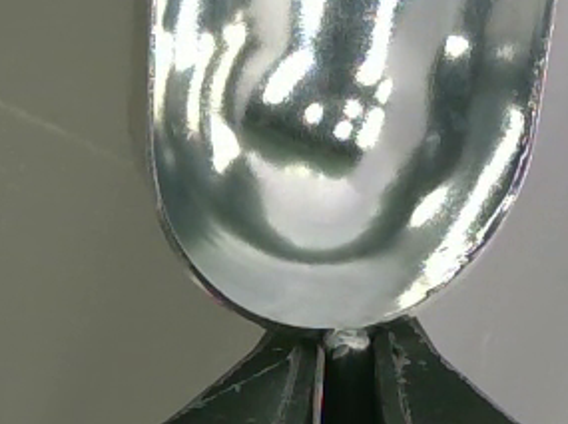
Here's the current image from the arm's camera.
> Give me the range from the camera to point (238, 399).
about 9.4 cm
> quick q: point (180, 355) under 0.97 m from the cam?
yep
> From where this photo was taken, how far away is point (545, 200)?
about 48.4 cm
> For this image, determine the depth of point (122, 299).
about 45.7 cm
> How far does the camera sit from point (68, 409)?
about 45.8 cm
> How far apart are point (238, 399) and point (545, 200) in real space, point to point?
about 42.7 cm
